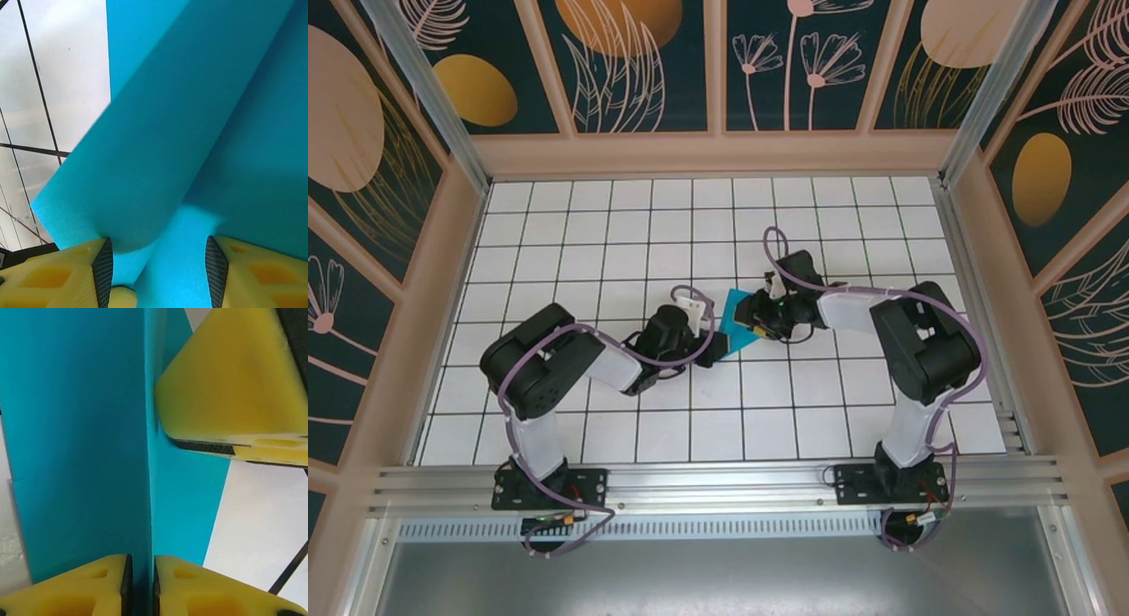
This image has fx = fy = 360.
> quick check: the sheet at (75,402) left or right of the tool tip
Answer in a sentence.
It's left for the sheet at (75,402).
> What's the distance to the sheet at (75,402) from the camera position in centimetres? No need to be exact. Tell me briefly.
Roughly 11 centimeters.
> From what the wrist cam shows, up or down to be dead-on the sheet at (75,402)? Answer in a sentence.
Move the hand up.
